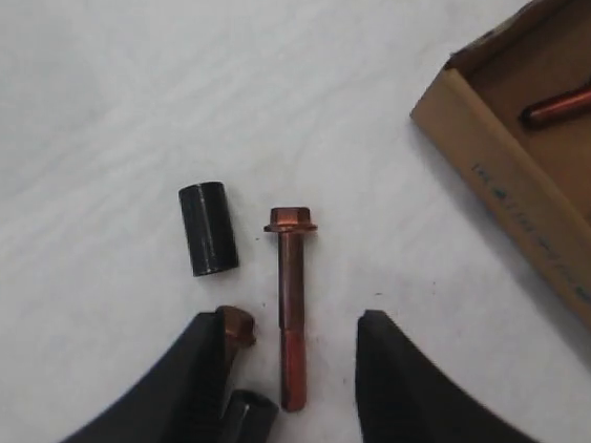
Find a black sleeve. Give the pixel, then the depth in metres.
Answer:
(207,228), 0.191 metres

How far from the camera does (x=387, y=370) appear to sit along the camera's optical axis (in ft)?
0.289

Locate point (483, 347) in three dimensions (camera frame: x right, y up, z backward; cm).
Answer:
(7.2, -4.9, -20.2)

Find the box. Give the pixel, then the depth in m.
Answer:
(505, 191), 0.172 m

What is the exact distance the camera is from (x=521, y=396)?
0.661 ft

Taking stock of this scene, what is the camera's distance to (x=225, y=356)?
97 millimetres

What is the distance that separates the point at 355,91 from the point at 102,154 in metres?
0.107

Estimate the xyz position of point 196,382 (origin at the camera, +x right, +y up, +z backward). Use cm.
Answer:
(-1.6, -2.6, -8.3)

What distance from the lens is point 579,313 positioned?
7.21 inches

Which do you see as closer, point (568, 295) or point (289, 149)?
point (568, 295)

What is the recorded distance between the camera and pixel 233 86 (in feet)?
0.687

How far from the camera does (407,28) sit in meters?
0.210

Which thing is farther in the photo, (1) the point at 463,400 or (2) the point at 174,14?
(2) the point at 174,14

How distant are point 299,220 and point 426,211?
5.2 cm

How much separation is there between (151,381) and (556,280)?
5.98 inches

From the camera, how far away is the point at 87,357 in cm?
20.3

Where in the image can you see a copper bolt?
(289,301)

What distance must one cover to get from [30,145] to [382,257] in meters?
0.150

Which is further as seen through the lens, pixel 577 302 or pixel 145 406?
pixel 577 302

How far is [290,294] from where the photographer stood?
195 mm
